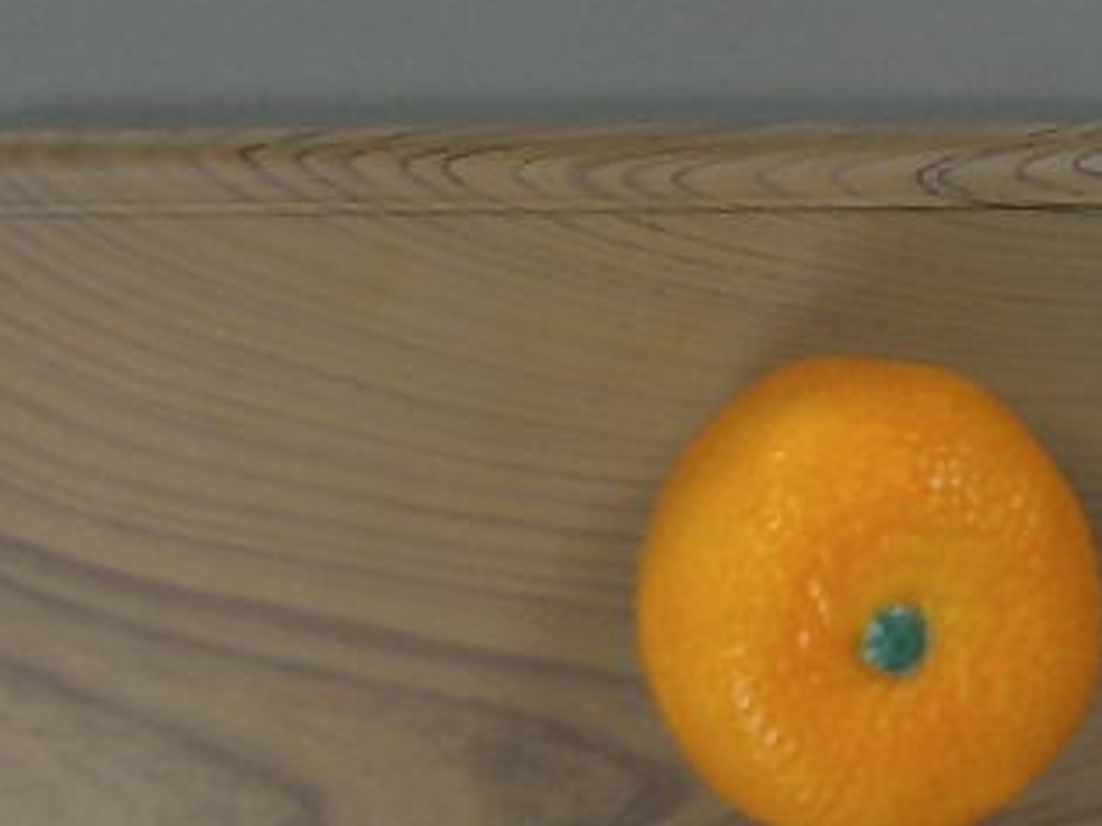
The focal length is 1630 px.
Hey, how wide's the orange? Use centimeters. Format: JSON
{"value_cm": 6.8}

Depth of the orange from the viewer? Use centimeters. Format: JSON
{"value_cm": 22.6}

